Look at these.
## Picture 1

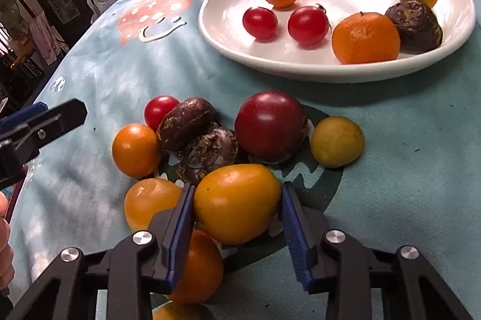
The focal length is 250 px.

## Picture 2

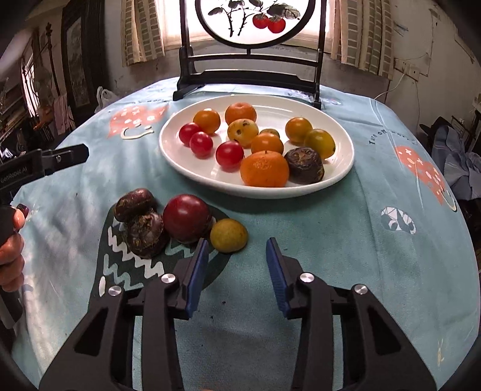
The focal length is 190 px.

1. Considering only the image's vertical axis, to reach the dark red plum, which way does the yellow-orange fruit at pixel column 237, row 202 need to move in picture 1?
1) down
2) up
2)
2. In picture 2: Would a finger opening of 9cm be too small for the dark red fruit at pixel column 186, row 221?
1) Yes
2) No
2)
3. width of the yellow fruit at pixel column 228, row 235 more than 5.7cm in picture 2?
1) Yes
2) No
2)
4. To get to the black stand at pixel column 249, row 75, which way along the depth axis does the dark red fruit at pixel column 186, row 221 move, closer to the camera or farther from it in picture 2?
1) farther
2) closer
1)
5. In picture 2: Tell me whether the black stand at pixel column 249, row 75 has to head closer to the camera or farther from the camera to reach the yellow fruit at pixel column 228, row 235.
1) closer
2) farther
1)
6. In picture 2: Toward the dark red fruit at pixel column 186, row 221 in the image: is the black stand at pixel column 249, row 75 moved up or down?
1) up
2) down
2)
